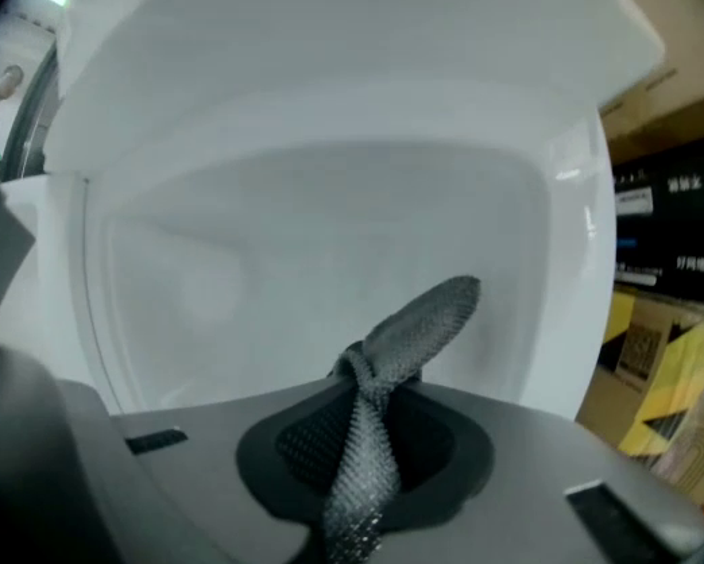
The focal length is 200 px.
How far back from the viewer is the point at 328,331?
231mm

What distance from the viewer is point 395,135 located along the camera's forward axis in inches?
7.68

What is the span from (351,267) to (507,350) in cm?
20.4

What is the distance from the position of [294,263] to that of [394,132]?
0.188 metres

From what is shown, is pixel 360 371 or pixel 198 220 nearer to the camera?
pixel 360 371

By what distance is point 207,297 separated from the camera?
0.780 feet

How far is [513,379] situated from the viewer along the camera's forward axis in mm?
189

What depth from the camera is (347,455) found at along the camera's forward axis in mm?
78

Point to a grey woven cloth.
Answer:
(407, 324)

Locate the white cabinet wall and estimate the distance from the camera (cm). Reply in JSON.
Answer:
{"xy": [313, 228], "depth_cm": 22.3}

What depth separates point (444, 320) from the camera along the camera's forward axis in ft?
0.302

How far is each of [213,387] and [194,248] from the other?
18.7cm

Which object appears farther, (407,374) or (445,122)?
(445,122)

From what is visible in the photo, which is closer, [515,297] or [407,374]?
[407,374]

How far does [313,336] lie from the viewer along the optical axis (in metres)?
0.234

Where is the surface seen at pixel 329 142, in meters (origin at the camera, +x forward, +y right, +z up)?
(0.203, -0.028, 0.158)

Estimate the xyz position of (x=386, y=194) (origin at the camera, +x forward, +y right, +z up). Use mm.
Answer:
(206, 36, 94)

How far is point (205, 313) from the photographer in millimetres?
238

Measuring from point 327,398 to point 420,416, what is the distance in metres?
0.037
